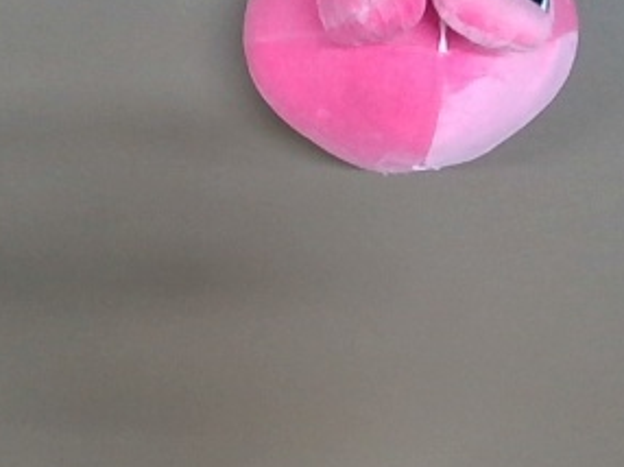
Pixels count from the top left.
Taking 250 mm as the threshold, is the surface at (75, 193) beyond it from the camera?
yes
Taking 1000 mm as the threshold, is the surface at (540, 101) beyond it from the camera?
no
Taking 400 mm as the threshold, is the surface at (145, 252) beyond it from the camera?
yes
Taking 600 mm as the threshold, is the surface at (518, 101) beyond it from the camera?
no
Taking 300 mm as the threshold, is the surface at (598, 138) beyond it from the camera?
yes
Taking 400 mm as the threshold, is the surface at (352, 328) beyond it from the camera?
yes
